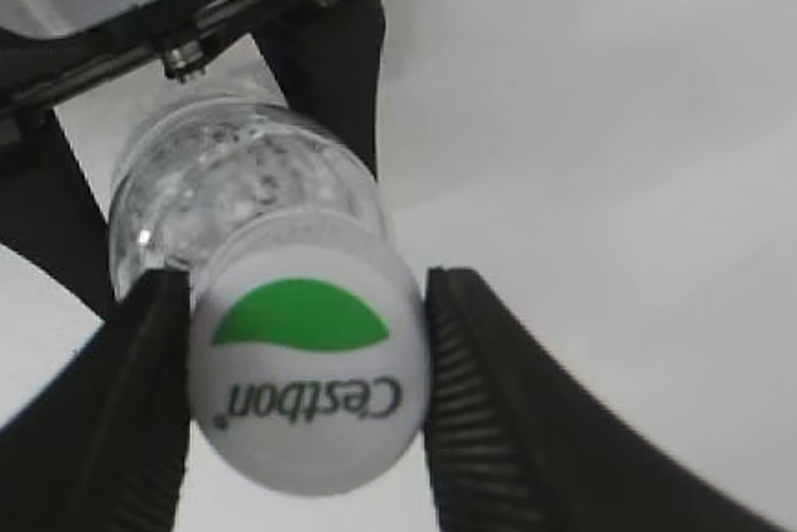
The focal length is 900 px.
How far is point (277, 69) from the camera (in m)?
0.216
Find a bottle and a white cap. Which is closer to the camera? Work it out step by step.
Bottle: at (238, 193), depth ≈ 16.1 cm
White cap: at (309, 353), depth ≈ 10.3 cm
Compare the depths: 10.3 < 16.1
Answer: white cap
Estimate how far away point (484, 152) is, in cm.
29.6
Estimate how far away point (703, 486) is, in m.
0.073
